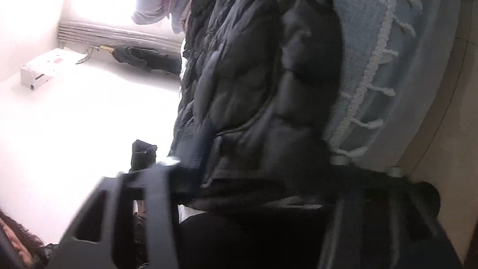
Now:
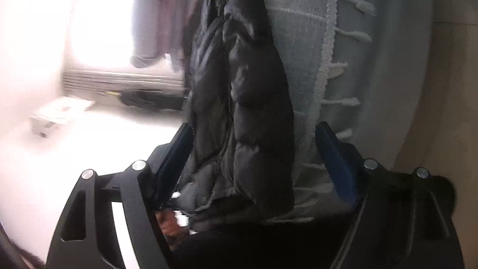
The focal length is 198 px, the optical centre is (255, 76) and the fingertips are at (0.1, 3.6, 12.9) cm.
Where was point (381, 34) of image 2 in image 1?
[420, 33]
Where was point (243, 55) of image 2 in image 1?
[306, 18]
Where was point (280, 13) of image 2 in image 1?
out of view
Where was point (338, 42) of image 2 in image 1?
[392, 30]
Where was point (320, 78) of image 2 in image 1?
[373, 62]
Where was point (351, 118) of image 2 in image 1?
[383, 109]
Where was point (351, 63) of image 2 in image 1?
[398, 54]
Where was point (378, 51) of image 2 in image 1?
[415, 49]
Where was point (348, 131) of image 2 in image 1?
[379, 121]
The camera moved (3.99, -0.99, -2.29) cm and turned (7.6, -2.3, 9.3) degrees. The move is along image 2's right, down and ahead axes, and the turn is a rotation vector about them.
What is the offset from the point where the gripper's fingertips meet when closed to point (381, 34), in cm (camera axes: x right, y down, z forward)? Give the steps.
Same point in image 1: (420, 33)
Lens distortion: too large to triangulate
Depth by eye ≈ 16.4 cm
Right of the camera ≈ 12.5 cm
Down from the camera ≈ -4.2 cm
Offset = (right, down, depth) − fingertips = (12.5, -4.2, 16.4) − (0.1, 3.6, 12.9) = (12.4, -7.8, 3.5) cm
Between the fingers? no
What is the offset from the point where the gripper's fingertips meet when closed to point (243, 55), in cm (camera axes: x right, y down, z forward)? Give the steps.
Same point in image 1: (306, 18)
Lens distortion: small
Without the rotation = (306, 18) rotated by (-7.6, 2.3, -9.3) degrees = (305, 37)
Shift in x = 305 − 243 = 62 px
Pixels from centre = 305 − 255 = 50 px
Depth = (focal length × move right − pixels from centre × move ahead) / shift = (198 × 3.99 − 50 × (-2.29)) / 62 = (790.02 − (-114.5)) / 62 = 904.52 / 62 = 14.6 cm
Right of the camera = (x − centre x) × depth / focal length = (243 − 255) × 14.6 / 198 = -0.9 cm
Down from the camera = (y − centre y) × depth / focal length = (55 − 76) × 14.6 / 198 = -1.5 cm
Offset = (right, down, depth) − fingertips = (-0.9, -1.5, 14.6) − (0.1, 3.6, 12.9) = (-1.0, -5.1, 1.7) cm
Between the fingers? no
